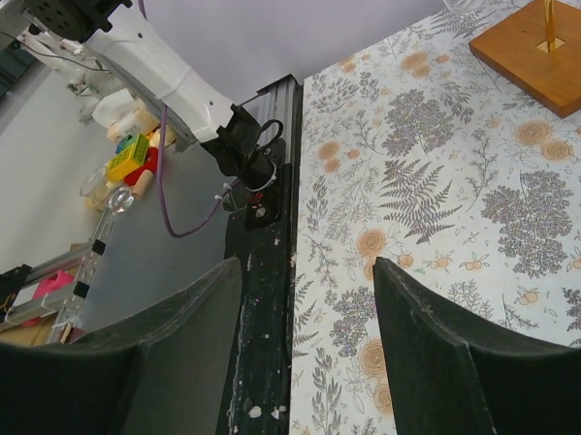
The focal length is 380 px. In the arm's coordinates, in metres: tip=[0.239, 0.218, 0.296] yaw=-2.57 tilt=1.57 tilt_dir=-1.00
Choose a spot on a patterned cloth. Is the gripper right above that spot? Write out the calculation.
Patterned cloth: at (438, 170)
Where the gripper would land: (460, 416)
Offset right in the picture ≈ 0.044 m, after correcting for the viewing angle (in raw pixels, the point is left of the landing spot)
Offset up in the picture ≈ 0.288 m
Picture right, in the arm's axes = (cos(yaw), sin(yaw)) = (cos(-2.57), sin(-2.57)) = (-0.841, -0.541)
Picture up, in the arm's axes = (-sin(yaw), cos(yaw)) = (0.541, -0.841)
Move = offset right * picture right + offset up * picture up = 0.044 * (-0.841, -0.541) + 0.288 * (0.541, -0.841) = (0.119, -0.266) m
New position = tip + move = (0.239, 0.218) + (0.119, -0.266) = (0.358, -0.048) m
Distance to move = sqrt(0.119^2 + (-0.266)^2) = 0.291 m
Lined up (within 0.02 m)? 0.291 >= 0.02, so no
